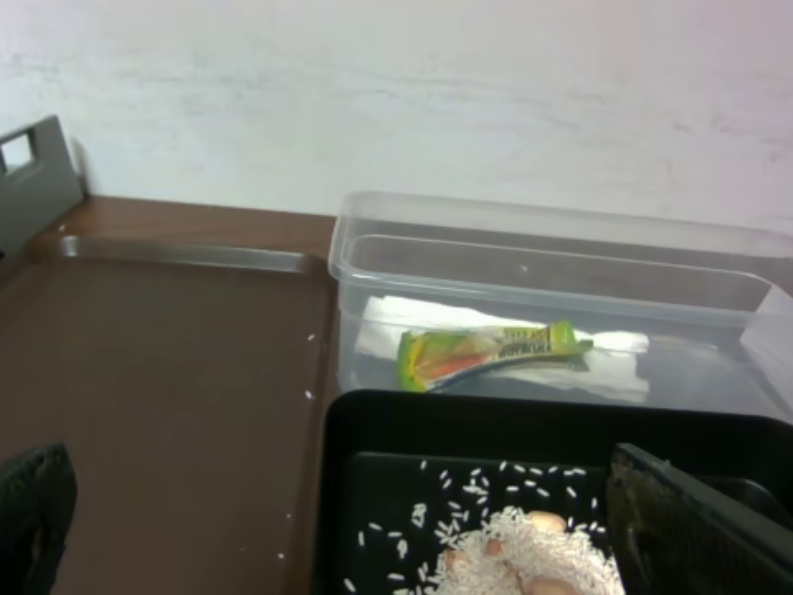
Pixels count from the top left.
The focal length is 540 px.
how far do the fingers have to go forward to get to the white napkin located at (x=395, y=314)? About 21.2 cm.
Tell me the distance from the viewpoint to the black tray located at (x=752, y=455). About 30.0 cm.
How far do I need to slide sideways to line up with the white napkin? 3.7 cm to the right.
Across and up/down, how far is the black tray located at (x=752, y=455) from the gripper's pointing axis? 23.8 cm to the right, 13.6 cm down.
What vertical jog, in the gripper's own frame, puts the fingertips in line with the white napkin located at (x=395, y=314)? 7.1 cm down.
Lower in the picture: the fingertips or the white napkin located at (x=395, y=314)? The fingertips.
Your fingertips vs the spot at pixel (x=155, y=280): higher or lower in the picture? Lower.
